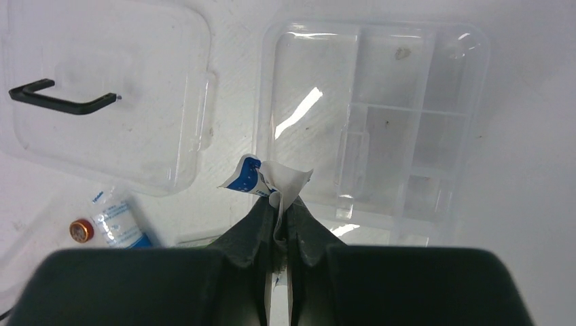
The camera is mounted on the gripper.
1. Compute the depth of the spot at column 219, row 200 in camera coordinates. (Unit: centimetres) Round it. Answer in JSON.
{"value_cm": 28}
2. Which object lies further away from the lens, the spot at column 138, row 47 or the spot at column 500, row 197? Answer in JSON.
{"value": "spot at column 138, row 47"}
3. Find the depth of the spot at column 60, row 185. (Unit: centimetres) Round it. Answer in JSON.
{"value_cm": 32}
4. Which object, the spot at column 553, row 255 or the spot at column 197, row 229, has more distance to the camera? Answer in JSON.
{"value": "spot at column 197, row 229"}
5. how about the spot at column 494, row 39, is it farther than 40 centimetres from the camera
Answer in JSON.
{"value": false}
